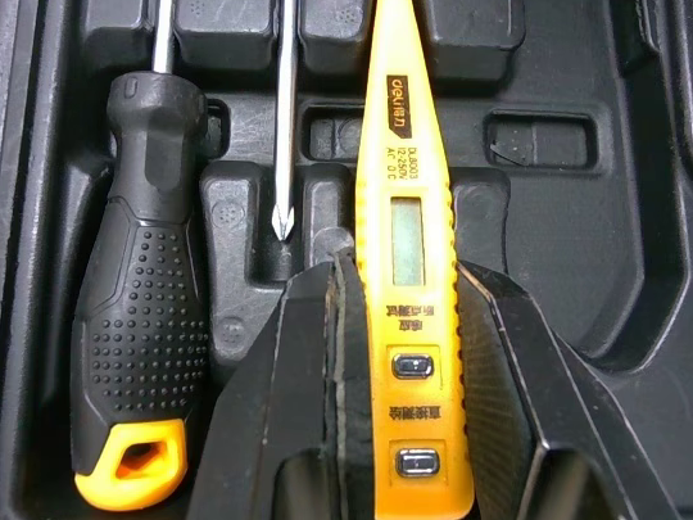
measured depth of pixel (594, 283) (cm):
11.6
pixel (76, 295) depth value (cm):
10.7
pixel (76, 295)–pixel (594, 283) distance (cm):
11.5
